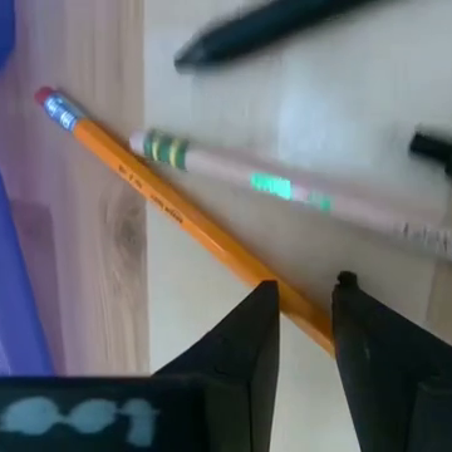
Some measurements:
Hit the orange pencil at [304, 313] from its left side, as seen in the image: would it move toward the picture's middle?
No.
If the photo is cropped starting at the lower edge, would the black pen at [260, 26] be removed before the orange pencil at [304, 313]?
No.
